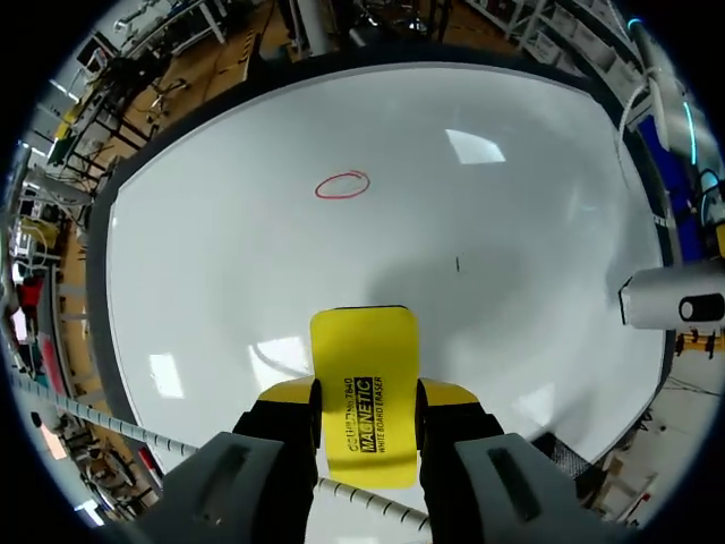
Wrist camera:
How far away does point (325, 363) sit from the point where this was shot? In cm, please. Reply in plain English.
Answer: Measured from the camera, point (325, 363) is 9.7 centimeters away.
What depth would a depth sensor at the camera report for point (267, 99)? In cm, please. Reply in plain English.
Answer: From the viewpoint of this photo, point (267, 99) is 19.7 centimeters away.
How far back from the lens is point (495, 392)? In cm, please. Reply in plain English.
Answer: Point (495, 392) sits 16.4 centimeters from the camera.
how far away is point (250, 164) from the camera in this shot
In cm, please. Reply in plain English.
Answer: Looking through the camera, point (250, 164) is about 18.9 centimeters away.
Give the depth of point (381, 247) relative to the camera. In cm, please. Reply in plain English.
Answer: Relative to the camera, point (381, 247) sits at a depth of 17.8 centimeters.
